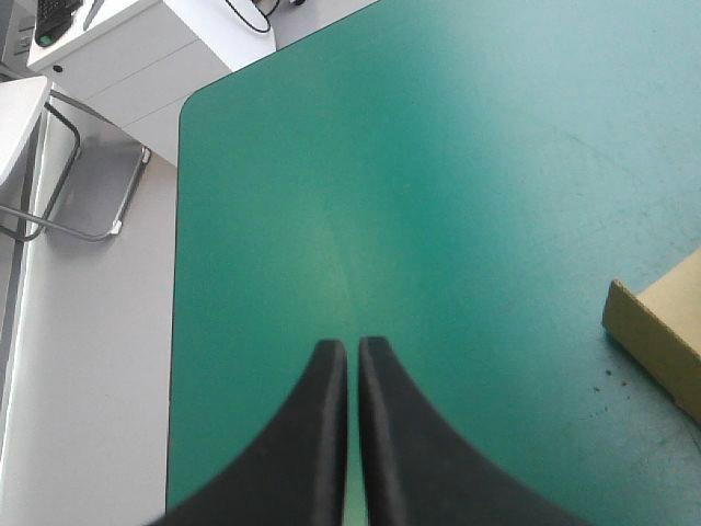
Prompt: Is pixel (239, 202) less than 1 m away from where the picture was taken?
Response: Yes

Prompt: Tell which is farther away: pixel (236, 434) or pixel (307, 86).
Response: Pixel (307, 86)

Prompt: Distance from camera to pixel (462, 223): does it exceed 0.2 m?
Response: Yes

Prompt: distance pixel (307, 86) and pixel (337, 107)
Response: 0.057 m

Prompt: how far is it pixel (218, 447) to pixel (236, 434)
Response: 0.019 m

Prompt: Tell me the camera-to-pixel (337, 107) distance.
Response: 0.558 m

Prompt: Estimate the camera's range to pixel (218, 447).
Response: 0.455 m

